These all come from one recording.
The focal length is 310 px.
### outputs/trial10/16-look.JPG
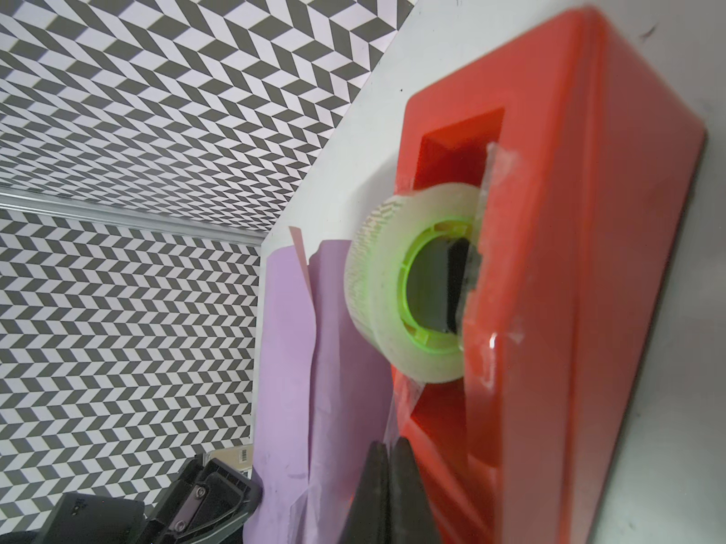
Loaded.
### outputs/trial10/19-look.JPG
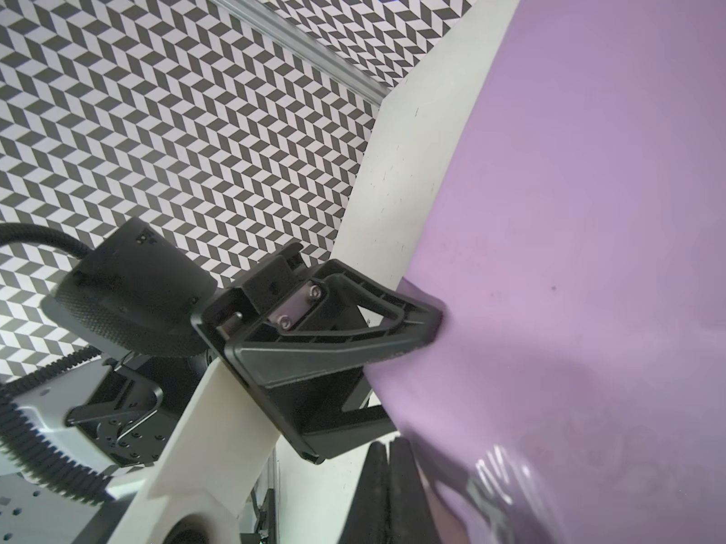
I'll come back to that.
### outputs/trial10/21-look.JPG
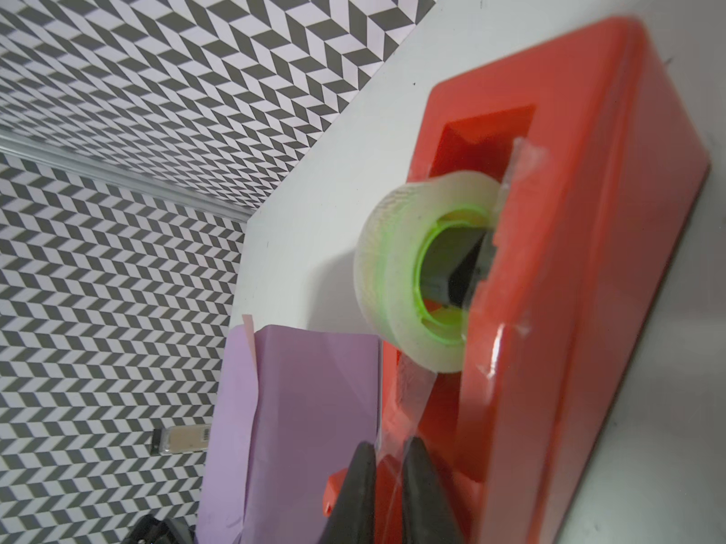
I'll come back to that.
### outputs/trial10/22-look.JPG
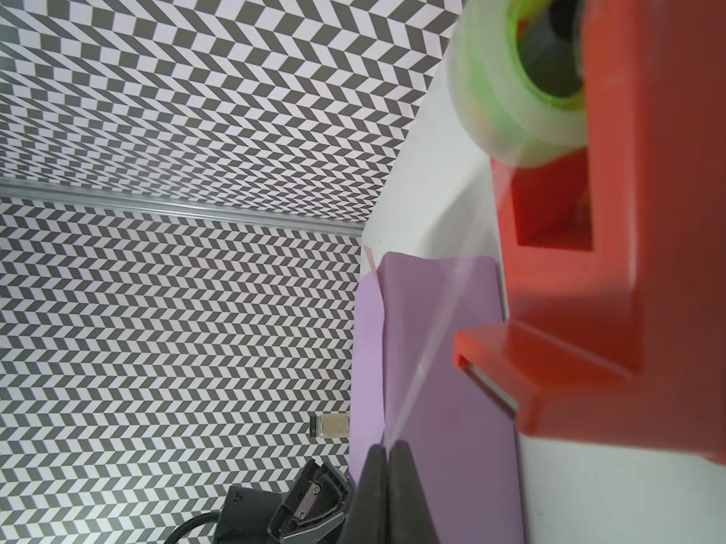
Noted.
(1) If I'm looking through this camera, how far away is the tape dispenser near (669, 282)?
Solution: ~62 mm.
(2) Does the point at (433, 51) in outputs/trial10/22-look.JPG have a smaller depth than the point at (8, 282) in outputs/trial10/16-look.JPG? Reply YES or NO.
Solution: YES.
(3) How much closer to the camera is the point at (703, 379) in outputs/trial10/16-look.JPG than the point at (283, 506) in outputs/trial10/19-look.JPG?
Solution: 339 mm.
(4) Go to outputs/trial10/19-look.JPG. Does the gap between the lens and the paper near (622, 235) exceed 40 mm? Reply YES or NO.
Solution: YES.
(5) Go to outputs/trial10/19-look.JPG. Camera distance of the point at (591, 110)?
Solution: ~71 mm.
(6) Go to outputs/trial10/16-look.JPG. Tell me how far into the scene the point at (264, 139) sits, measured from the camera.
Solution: ~429 mm.
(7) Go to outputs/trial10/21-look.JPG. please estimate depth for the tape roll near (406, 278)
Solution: ~74 mm.
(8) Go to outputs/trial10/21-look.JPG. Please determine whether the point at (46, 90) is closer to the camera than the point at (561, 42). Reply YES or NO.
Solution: NO.
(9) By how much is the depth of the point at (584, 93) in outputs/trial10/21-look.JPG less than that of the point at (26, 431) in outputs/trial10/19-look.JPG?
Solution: 55 mm.
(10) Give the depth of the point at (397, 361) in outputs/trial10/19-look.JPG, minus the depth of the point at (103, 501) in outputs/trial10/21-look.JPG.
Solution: -505 mm.
